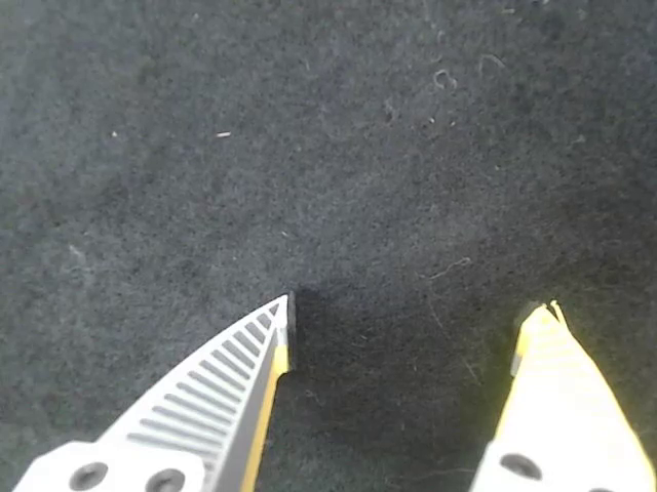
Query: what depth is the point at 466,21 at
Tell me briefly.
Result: The point at 466,21 is at a depth of 11.2 centimetres.
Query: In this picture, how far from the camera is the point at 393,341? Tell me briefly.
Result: The camera sees the point at 393,341 at a depth of 12.3 centimetres.
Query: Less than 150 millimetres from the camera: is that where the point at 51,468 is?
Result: yes
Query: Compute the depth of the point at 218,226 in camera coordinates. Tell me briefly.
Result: In this image, the depth of the point at 218,226 is roughly 12.1 centimetres.
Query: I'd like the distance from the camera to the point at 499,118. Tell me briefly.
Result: The estimated depth of the point at 499,118 from the camera is 11.5 centimetres.
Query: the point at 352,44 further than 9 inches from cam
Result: no
